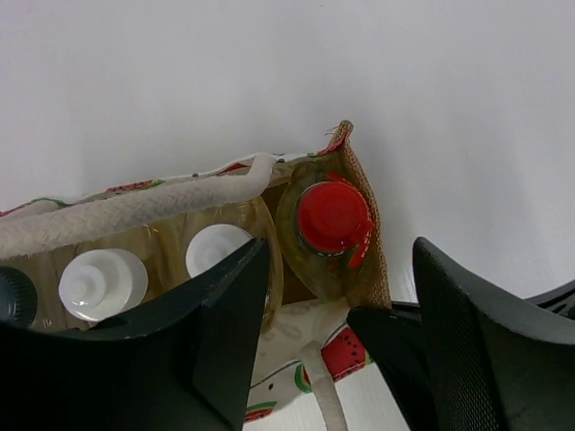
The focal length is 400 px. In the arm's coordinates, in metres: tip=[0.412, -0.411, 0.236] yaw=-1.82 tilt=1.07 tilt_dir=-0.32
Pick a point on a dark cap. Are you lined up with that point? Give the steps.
Dark cap: pixel (8, 298)
Spot straight below the gripper: (332, 251)
Offset right in the image: about -0.136 m
Offset up in the image: about -0.019 m
Image right, in the arm's axes = (cos(yaw), sin(yaw)) = (cos(-1.82), sin(-1.82)) = (-0.247, -0.969)
Image up, in the arm's axes = (-sin(yaw), cos(yaw)) = (0.969, -0.247)
Move = offset right * image right + offset up * image up = -0.136 * (-0.247, -0.969) + (-0.019) * (0.969, -0.247) = (0.015, 0.136) m
New position = tip + move = (0.412, -0.411) + (0.015, 0.136) = (0.427, -0.275) m
Distance to move = sqrt(0.015^2 + 0.136^2) = 0.137 m
Lined up (within 0.02 m)? 0.137 >= 0.02, so no
